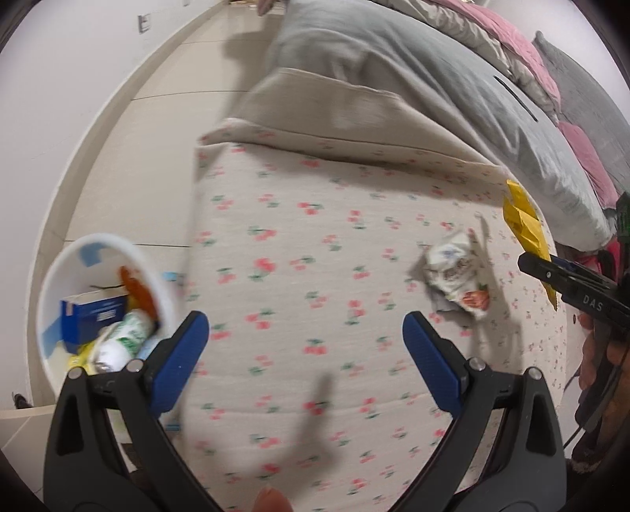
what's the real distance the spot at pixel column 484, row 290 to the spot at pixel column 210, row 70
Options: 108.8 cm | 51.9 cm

108.8 cm

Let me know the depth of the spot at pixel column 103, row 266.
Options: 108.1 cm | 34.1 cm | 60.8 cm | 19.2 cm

19.2 cm

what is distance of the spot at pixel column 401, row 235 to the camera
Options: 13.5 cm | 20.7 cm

20.7 cm

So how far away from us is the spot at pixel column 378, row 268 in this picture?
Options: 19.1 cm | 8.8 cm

19.1 cm

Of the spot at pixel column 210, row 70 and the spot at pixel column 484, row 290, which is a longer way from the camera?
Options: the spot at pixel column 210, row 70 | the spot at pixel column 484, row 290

the spot at pixel column 210, row 70

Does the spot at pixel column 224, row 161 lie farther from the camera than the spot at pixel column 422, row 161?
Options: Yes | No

No

